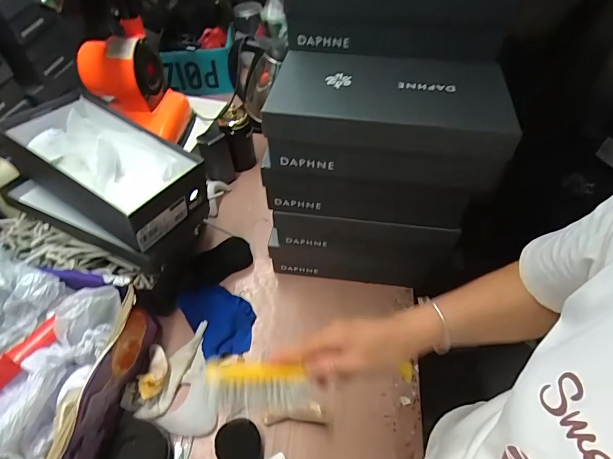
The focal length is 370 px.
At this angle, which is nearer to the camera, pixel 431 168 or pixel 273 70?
pixel 431 168

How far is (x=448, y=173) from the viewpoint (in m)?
0.482

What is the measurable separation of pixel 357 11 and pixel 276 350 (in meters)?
0.547

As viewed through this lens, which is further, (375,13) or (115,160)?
(115,160)

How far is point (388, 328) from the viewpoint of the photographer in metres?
0.378

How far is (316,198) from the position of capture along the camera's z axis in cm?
56.9

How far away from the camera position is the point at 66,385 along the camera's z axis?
19.31 inches

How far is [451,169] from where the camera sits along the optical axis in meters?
0.475

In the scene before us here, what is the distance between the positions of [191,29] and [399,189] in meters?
0.900

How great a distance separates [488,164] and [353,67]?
24.6 centimetres

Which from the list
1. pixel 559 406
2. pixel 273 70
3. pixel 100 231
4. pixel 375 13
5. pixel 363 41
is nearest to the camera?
pixel 559 406

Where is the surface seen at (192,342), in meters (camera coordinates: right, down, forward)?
(-0.194, 0.192, 0.633)

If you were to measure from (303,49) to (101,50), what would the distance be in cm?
41.4

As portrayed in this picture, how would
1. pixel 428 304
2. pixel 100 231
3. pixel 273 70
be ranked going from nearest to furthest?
pixel 428 304, pixel 100 231, pixel 273 70

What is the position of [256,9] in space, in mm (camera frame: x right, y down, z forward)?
(-143, -631, 1067)

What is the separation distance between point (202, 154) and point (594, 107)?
3.118ft

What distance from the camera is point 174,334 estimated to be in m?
0.680

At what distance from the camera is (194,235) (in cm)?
70.6

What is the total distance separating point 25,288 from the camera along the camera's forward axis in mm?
536

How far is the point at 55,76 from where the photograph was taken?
0.840 metres

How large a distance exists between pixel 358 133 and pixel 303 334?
1.291 ft

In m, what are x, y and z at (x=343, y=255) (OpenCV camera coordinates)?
(0.067, 0.046, 0.667)
